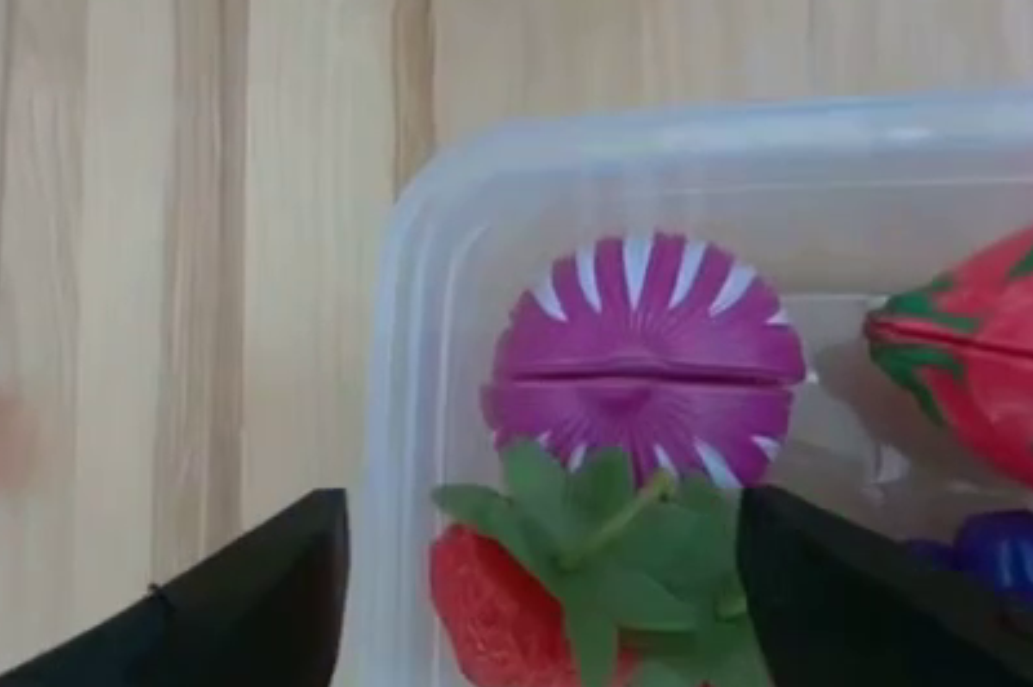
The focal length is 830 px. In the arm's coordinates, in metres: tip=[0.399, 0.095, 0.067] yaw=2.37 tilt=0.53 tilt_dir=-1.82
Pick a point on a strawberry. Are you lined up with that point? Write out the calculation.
Strawberry: pixel (574, 592)
Spot straight below the gripper: (569, 506)
Offset right in the picture: about 0.002 m
Offset up in the picture: about -0.013 m
Picture right, in the arm's axes = (cos(yaw), sin(yaw)) = (cos(2.37), sin(2.37)) = (-0.717, 0.697)
Picture up, in the arm's axes = (-sin(yaw), cos(yaw)) = (-0.697, -0.717)
Move = offset right * picture right + offset up * picture up = 0.002 * (-0.717, 0.697) + (-0.013) * (-0.697, -0.717) = (0.008, 0.011) m
New position = tip + move = (0.399, 0.095) + (0.008, 0.011) = (0.407, 0.106) m
Length of the move = sqrt(0.008^2 + 0.011^2) = 0.014 m
Lined up (within 0.02 m)? 0.014 < 0.02, so yes
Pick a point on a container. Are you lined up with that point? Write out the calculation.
Container: pixel (409, 430)
Spot straight below the gripper: (569, 506)
Offset right in the picture: about -0.042 m
Offset up in the picture: about 0.013 m
Picture right, in the arm's axes = (cos(yaw), sin(yaw)) = (cos(2.37), sin(2.37)) = (-0.717, 0.697)
Picture up, in the arm's axes = (-sin(yaw), cos(yaw)) = (-0.697, -0.717)
Move = offset right * picture right + offset up * picture up = -0.042 * (-0.717, 0.697) + 0.013 * (-0.697, -0.717) = (0.021, -0.039) m
New position = tip + move = (0.399, 0.095) + (0.021, -0.039) = (0.420, 0.056) m
Length of the move = sqrt(0.021^2 + (-0.039)^2) = 0.044 m
Lined up (within 0.02 m)? 0.044 >= 0.02, so no
